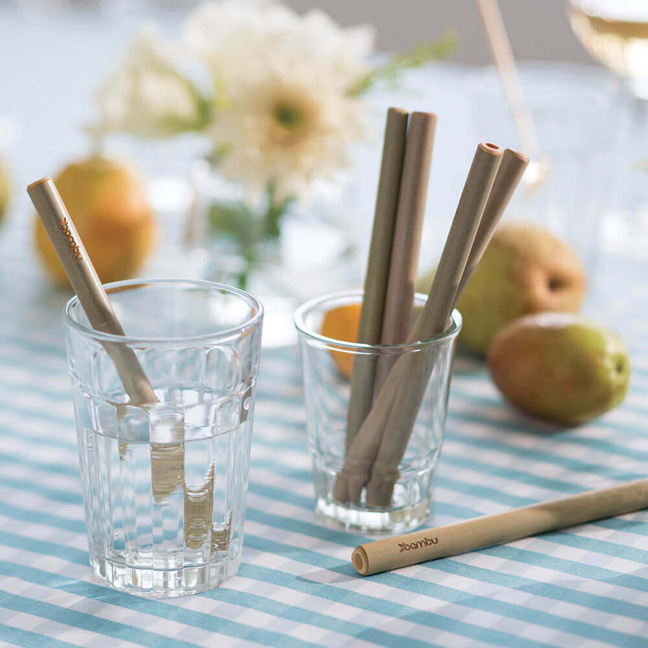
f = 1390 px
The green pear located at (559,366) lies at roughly 63 cm from the camera.
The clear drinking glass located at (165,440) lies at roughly 50 cm from the camera.
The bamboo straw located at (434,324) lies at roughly 53 cm from the camera.
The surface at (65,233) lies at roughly 49 cm from the camera.
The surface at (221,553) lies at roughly 52 cm from the camera.
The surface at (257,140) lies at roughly 69 cm from the camera.
